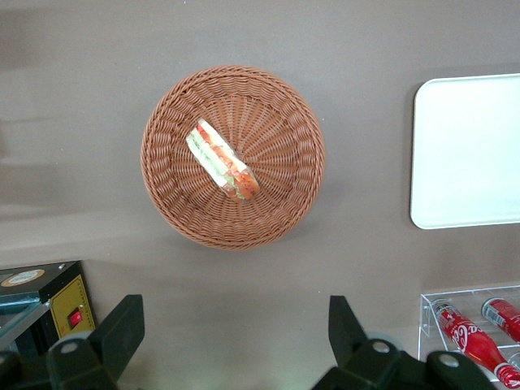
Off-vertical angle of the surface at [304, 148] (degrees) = 32°
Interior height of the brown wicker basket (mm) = 48mm
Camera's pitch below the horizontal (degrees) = 78°
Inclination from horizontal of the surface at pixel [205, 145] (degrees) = 52°
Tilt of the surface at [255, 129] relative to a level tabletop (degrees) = 1°
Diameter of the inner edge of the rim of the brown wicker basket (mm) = 274mm
